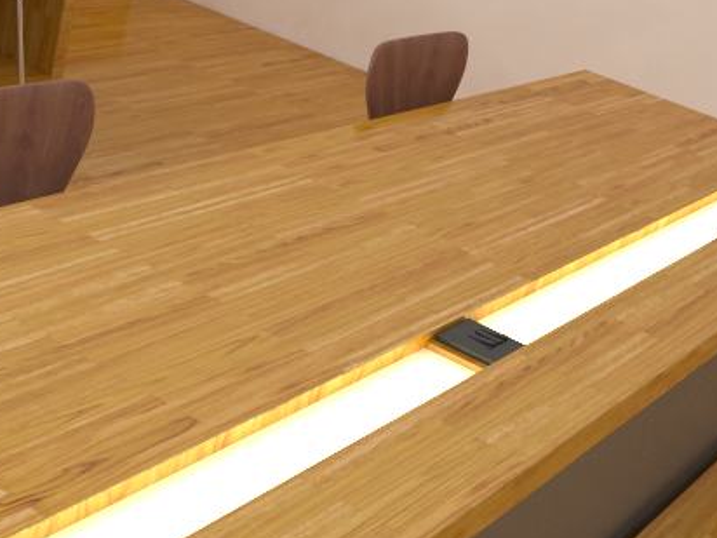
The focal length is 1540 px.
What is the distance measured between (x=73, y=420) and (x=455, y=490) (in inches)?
15.2

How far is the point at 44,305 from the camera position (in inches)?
67.8

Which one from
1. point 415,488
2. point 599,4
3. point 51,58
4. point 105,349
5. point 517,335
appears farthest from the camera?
point 599,4

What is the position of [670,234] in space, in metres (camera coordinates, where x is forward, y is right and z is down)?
(2.60, 0.52, -0.06)

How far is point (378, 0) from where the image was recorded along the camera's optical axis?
17.6 ft

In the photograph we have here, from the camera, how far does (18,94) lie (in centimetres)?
212

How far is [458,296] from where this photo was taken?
205cm

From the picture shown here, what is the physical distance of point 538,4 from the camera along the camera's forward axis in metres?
5.06

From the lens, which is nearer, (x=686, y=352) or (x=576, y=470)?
(x=576, y=470)

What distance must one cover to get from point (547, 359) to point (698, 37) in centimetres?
310

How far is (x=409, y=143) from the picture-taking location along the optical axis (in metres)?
2.64

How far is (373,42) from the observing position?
17.8 feet

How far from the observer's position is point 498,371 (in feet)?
6.10

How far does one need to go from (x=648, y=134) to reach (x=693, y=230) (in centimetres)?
49

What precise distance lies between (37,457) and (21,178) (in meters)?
0.82

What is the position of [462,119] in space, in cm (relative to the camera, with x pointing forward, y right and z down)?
(286, 19, -28)

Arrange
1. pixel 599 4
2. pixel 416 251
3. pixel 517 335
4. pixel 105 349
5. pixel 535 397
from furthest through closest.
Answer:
pixel 599 4
pixel 416 251
pixel 517 335
pixel 535 397
pixel 105 349

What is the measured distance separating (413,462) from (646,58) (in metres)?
3.52

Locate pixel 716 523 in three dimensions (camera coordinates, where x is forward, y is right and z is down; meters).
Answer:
(2.32, 0.53, 0.38)

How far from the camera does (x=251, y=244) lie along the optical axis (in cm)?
204

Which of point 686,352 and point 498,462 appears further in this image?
point 686,352

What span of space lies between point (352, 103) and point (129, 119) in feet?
3.10
